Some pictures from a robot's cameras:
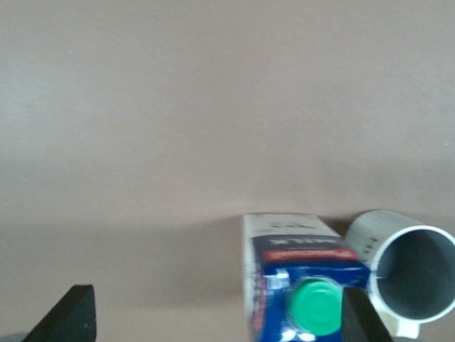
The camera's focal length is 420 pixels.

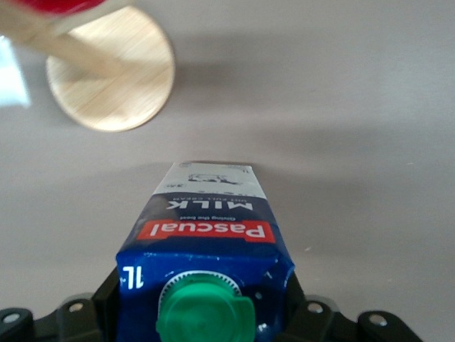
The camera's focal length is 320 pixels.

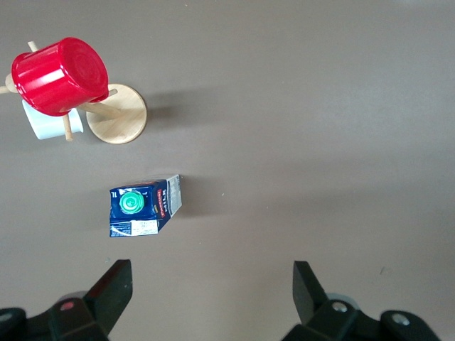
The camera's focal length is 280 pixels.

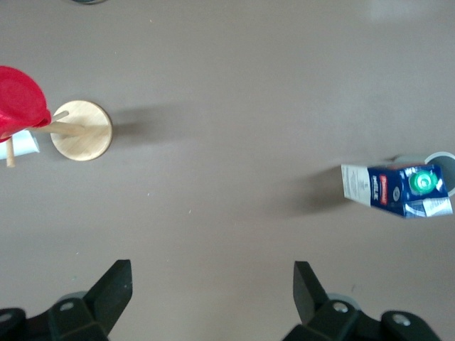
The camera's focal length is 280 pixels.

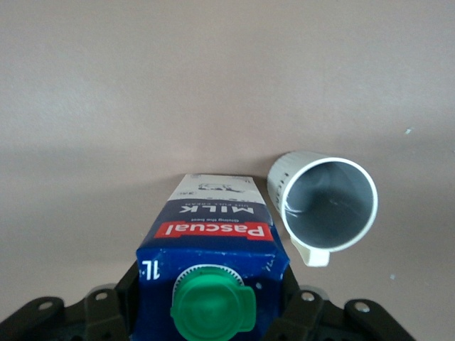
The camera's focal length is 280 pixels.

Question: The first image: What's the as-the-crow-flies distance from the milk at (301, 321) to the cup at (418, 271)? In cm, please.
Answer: 22.5

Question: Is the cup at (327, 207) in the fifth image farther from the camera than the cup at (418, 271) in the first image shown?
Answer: nope

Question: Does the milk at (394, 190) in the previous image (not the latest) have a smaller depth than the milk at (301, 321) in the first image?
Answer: nope

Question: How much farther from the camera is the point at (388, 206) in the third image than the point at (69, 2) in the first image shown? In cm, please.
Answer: 19.1

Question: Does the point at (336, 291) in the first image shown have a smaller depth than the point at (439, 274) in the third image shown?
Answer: yep

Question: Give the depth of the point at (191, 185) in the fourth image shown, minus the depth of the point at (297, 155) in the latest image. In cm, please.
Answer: 30.5

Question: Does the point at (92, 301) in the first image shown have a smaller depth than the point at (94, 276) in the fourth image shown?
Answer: yep

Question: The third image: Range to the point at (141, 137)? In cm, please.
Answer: 59.3

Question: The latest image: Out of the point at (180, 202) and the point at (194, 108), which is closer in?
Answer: point at (180, 202)

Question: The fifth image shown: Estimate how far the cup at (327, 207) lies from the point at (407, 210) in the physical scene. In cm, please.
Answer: 11.3

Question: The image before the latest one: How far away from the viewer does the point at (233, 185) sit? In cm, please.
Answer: 59.4

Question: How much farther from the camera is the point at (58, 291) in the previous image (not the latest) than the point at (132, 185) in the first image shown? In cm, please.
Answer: 17.0

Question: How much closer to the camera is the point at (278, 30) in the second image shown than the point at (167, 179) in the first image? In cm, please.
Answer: 11.4

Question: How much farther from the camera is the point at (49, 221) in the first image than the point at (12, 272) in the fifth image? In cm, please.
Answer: 10.4

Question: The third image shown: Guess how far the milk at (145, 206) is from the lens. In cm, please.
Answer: 40.8

